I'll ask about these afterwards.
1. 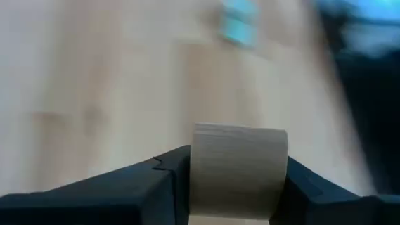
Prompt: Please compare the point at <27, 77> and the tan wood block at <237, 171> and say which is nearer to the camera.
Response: The tan wood block at <237, 171> is in front.

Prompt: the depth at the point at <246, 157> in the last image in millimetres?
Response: The camera is 81 mm from the point at <246, 157> in the last image.

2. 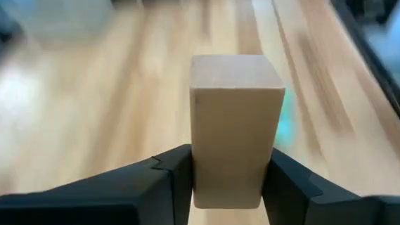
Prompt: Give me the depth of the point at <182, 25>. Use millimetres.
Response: The point at <182, 25> sits about 478 mm away.

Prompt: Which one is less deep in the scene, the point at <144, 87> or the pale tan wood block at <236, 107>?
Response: The pale tan wood block at <236, 107>, it seems.

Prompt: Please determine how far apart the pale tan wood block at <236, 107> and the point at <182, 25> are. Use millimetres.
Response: That's roughly 444 mm.

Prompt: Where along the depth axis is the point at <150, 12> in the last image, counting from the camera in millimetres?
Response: Looks like 541 mm.

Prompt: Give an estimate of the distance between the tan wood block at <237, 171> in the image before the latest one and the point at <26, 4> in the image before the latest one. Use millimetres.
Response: Somewhere around 398 mm.

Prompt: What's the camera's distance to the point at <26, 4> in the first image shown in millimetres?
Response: 327 mm.

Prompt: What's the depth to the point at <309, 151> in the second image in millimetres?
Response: It's roughly 260 mm from the lens.

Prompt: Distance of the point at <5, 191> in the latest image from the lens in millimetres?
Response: It's 301 mm away.

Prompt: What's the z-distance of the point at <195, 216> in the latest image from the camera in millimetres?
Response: Estimated at 238 mm.

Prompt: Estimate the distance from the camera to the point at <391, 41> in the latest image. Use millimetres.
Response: Its depth is about 346 mm.

